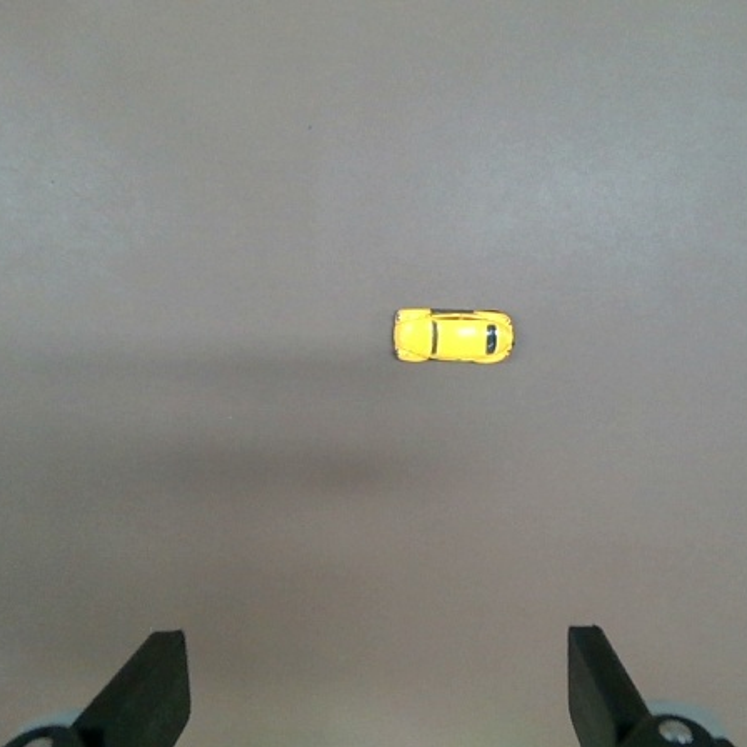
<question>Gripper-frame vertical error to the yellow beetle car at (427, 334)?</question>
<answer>Up 7.3cm.</answer>
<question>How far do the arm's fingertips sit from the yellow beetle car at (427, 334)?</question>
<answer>40.5cm.</answer>
